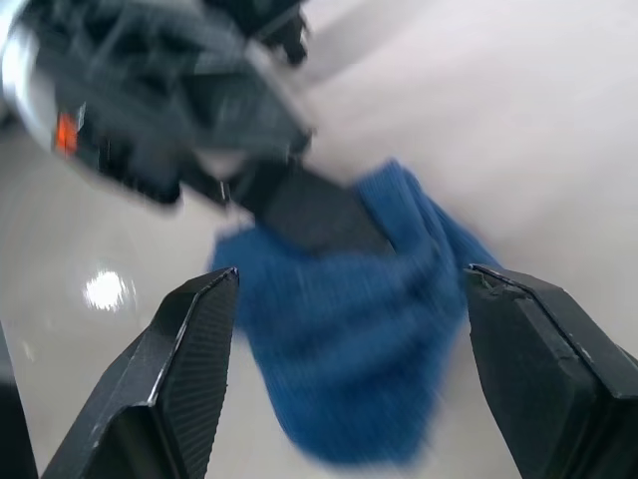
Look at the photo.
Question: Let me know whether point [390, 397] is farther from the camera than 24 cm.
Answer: no

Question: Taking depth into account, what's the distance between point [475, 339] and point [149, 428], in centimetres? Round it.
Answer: Just about 7 cm.

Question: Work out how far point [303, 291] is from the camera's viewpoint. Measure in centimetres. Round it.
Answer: 13 cm from the camera.

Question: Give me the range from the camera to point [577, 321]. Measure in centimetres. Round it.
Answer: About 7 cm.

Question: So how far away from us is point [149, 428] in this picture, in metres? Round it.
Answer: About 0.06 m.

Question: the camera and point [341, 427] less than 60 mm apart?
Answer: no

